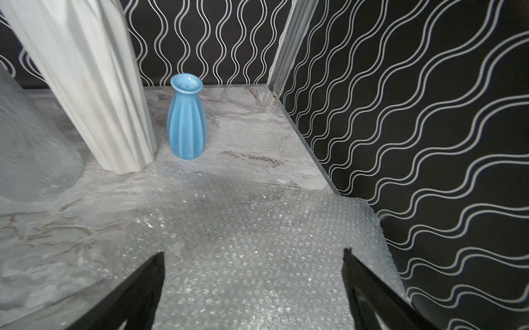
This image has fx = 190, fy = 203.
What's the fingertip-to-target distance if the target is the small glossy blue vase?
22 cm.
